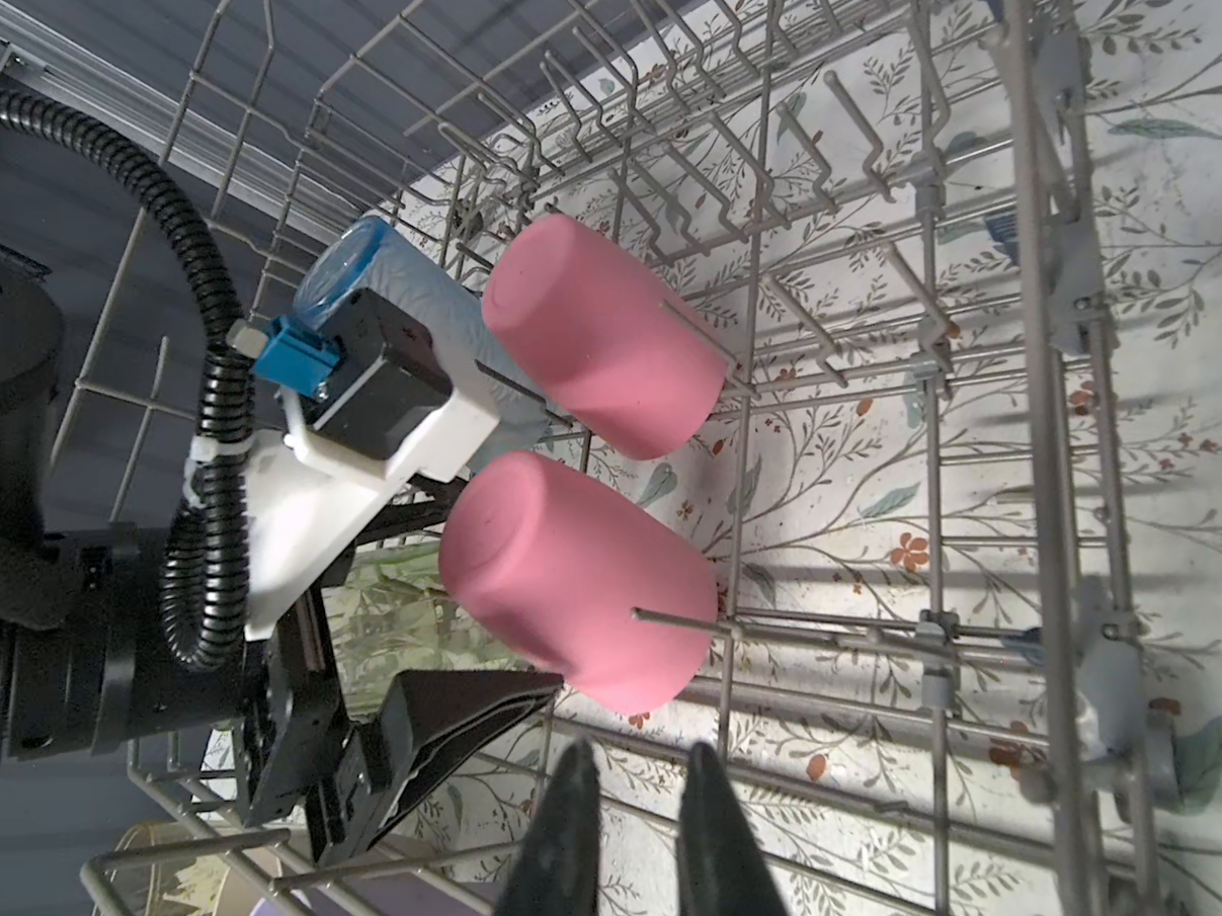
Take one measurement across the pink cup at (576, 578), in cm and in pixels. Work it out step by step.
Actual size: about 11.9 cm
Endpoints: (456, 503), (704, 658)
Size in the image = sqrt((704 - 456)^2 + (658 - 503)^2) = 292 px
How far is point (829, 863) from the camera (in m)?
0.274
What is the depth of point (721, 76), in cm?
47.7
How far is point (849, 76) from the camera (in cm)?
40.1
